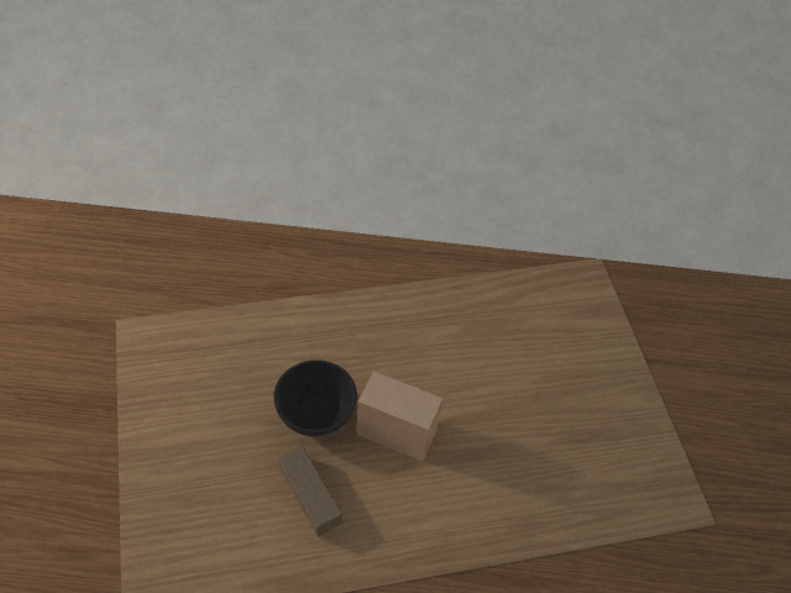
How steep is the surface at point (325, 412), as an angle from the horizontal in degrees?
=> Approximately 0 deg.
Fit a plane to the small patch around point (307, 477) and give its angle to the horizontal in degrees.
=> Approximately 0 deg.
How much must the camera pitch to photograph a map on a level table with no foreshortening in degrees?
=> Approximately 37 deg.
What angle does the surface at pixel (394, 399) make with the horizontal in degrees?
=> Approximately 0 deg.
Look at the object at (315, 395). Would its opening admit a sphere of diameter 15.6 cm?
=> No.
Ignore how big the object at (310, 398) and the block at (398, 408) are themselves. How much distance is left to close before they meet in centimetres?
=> Approximately 0.6 cm.
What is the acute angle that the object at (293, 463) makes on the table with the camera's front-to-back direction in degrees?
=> Approximately 35 deg.
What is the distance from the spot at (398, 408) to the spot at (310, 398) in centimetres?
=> Approximately 13.2 cm.
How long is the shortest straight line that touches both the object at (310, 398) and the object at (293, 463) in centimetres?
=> Approximately 1.2 cm.
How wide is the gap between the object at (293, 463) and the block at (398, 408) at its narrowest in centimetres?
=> Approximately 6.6 cm.
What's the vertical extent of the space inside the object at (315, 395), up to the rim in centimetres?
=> Approximately 4.0 cm.
